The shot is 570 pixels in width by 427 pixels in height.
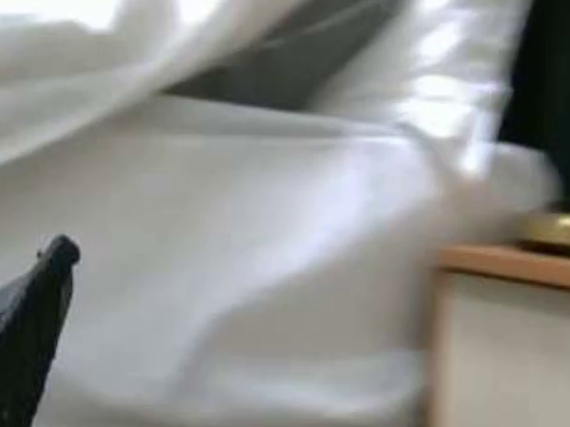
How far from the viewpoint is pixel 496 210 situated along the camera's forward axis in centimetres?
65.3

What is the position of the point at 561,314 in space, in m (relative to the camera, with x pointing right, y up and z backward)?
(0.222, -0.061, -0.476)

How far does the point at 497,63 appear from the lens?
735mm

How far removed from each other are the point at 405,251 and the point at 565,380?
16.9 centimetres

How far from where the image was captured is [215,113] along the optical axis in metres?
0.500

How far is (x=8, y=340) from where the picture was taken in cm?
9.5

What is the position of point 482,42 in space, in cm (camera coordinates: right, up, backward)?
(23.3, 15.0, -72.5)

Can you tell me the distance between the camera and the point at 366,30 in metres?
0.709

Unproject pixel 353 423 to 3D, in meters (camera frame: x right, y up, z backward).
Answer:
(0.063, -0.145, -0.544)

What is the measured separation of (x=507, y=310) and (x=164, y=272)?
0.292m

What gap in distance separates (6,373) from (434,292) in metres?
0.533

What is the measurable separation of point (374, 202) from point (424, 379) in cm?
14.5

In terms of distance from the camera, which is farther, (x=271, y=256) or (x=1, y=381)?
(x=271, y=256)

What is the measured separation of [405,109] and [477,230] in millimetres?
122

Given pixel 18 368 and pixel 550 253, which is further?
pixel 550 253

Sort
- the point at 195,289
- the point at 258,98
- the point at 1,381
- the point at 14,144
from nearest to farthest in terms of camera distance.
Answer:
1. the point at 1,381
2. the point at 14,144
3. the point at 195,289
4. the point at 258,98

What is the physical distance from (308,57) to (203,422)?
348mm

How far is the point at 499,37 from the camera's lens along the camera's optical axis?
73.7 cm

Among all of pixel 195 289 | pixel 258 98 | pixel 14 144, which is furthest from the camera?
pixel 258 98

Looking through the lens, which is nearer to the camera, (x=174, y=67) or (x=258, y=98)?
(x=174, y=67)

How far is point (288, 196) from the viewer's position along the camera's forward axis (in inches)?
20.60

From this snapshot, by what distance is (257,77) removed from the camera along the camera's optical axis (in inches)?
24.95

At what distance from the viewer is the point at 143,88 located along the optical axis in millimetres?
432
